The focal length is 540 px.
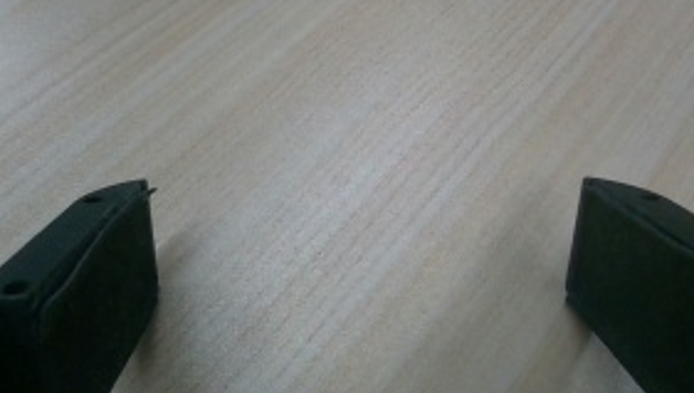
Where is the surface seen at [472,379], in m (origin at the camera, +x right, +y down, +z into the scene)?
(0.023, 0.033, 0.100)

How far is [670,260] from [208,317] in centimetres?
7.6

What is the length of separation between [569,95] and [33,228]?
0.407 feet

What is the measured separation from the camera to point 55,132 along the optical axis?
118 millimetres

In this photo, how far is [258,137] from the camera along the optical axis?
120 mm

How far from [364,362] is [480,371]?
21 mm

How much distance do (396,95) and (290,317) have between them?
0.189 feet

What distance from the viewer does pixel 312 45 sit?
13.3 cm

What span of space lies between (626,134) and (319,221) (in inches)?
2.90

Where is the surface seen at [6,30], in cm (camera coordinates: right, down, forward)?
(-8.7, -4.2, 13.1)

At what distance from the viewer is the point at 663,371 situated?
0.08 meters

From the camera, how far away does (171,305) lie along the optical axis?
0.10 meters

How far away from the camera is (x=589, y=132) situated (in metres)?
0.12

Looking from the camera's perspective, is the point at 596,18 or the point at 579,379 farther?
the point at 596,18

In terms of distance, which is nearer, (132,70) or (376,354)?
(376,354)

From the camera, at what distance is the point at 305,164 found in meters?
0.12

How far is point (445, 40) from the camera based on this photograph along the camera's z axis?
0.14 m

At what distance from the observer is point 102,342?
2.71 inches

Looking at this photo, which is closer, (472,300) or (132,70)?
(472,300)

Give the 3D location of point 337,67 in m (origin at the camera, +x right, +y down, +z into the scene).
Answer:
(-0.002, -0.031, 0.130)
